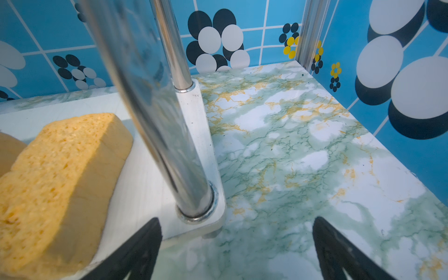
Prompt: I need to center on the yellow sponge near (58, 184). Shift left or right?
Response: left

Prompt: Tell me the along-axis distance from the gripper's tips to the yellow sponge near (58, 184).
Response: approx. 0.011 metres

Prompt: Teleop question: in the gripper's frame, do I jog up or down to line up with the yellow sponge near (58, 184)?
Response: up

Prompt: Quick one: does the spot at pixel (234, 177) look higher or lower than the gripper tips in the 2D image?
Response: higher

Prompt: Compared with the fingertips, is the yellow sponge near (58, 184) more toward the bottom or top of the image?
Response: top

